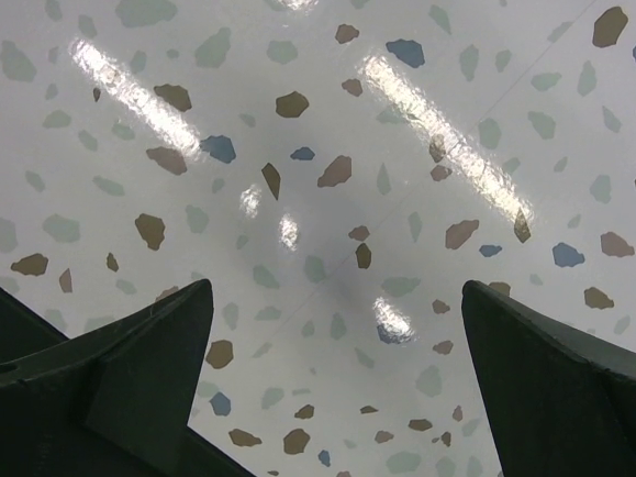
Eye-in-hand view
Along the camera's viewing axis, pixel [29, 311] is 24 cm out.
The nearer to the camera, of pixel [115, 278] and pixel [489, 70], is pixel [489, 70].
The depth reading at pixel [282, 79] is 21 cm.
